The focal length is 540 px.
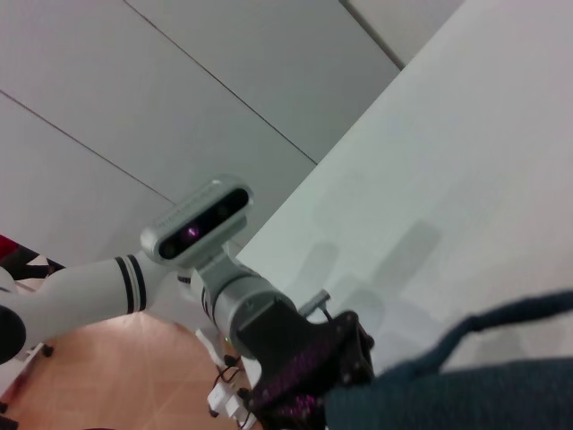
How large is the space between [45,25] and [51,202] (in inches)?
16.94

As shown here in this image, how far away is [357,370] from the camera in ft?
1.032

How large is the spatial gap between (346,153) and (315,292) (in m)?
0.241

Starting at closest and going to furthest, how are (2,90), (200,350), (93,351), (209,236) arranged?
(209,236), (2,90), (200,350), (93,351)

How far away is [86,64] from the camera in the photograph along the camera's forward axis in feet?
3.974

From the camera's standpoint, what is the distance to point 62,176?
4.364ft

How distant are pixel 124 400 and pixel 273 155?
5.033 ft

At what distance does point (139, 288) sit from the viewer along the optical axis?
1.775 feet

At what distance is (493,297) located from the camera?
0.506m

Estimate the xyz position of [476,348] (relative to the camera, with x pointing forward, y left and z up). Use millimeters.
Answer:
(489, -165, -116)

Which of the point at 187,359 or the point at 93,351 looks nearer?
the point at 187,359

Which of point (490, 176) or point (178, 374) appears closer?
point (490, 176)

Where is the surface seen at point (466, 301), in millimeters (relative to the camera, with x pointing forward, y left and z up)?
(524, -167, -80)

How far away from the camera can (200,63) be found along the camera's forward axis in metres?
1.286

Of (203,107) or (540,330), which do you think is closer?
(540,330)

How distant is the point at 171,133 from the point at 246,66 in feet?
0.821

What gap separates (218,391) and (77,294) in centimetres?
138.8

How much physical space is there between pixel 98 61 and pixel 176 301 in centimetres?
81.9

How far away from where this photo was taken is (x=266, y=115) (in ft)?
4.617

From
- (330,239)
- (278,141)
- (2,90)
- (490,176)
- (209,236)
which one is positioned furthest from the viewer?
(278,141)

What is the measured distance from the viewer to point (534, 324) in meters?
0.464

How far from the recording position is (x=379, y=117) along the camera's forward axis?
32.17 inches

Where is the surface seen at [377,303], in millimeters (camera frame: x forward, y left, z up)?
(602, -94, -95)
